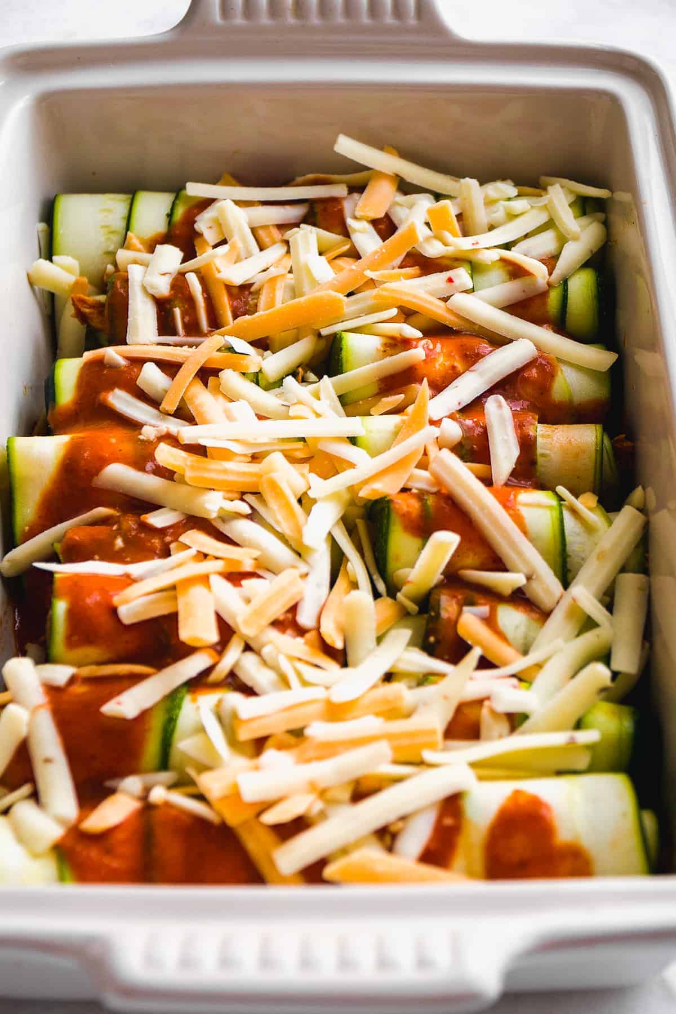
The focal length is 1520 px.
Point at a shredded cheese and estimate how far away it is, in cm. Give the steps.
Pixel: (371, 816)
Opposite edges: (276, 863), (468, 768)
Size in the image = √((468 - 276)² + (863 - 768)²) = 214 px
Actual size ≈ 5.6 cm
Distance from the camera = focal length · actual size / size in the image = 1520 · 5.6 / 214 = 39.8 cm
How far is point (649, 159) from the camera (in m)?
0.507
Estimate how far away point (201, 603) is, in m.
0.432
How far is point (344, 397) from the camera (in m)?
0.493
